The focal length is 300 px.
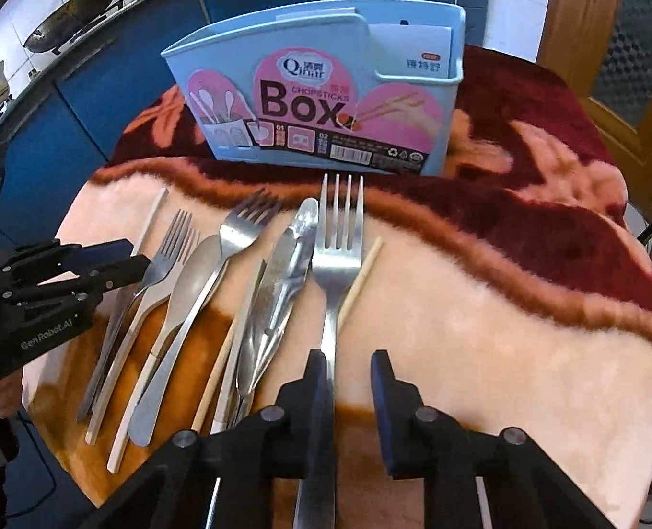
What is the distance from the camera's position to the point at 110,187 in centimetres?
24.6

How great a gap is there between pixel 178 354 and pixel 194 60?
179 millimetres

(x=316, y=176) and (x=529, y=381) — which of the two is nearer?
(x=529, y=381)

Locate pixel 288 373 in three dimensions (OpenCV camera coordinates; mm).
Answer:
(-18, 51, 132)

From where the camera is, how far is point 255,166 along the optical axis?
21.0 cm

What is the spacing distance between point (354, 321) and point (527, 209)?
13.1 centimetres

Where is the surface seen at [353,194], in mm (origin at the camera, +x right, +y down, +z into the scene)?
(16, -44, 178)

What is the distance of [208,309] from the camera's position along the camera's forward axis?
0.156 metres

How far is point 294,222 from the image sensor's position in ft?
0.558

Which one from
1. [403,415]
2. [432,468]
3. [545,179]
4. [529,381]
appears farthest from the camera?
[545,179]

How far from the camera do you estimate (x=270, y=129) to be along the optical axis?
0.179 metres

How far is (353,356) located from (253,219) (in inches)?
3.85

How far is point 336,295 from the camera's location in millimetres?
146

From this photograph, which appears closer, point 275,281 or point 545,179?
point 275,281

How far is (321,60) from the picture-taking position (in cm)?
12.6

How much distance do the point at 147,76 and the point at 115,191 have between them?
50.0cm

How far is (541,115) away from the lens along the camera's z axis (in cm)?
20.5
